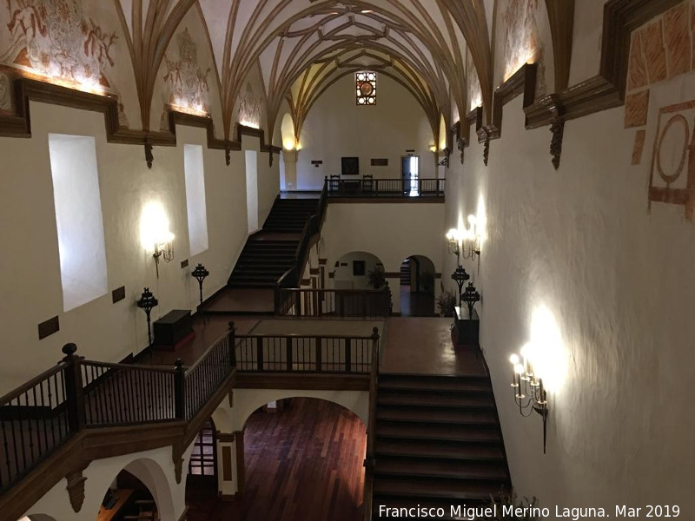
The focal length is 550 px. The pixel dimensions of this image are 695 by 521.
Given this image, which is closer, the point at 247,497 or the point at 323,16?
the point at 247,497

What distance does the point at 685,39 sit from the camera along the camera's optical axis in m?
3.24

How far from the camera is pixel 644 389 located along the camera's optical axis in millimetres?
3688

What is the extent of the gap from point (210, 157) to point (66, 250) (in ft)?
19.8

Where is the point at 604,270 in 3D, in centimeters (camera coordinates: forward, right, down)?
(448, 210, 8)

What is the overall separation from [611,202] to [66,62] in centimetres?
794

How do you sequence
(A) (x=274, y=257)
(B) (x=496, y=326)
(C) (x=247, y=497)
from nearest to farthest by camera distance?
(B) (x=496, y=326)
(C) (x=247, y=497)
(A) (x=274, y=257)

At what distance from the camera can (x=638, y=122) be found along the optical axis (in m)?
3.83

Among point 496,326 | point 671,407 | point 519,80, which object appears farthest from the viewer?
point 496,326

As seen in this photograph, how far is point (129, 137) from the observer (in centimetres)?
1019

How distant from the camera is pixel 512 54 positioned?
27.1 ft

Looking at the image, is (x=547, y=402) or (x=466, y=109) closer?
(x=547, y=402)

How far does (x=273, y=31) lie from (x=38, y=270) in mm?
10406

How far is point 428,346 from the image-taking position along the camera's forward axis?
12.2m

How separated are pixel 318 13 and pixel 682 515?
16.5 m

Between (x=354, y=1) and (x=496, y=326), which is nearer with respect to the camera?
(x=496, y=326)

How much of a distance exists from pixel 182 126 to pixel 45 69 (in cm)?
486

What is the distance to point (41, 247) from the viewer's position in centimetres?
773

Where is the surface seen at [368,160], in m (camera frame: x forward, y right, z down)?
(28.53, 1.11, -5.23)

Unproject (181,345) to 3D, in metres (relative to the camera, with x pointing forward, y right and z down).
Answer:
(11.34, -3.45, 1.76)

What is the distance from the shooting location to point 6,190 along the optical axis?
700 cm

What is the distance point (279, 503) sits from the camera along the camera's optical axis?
1128 cm

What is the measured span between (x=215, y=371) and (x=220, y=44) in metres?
9.12
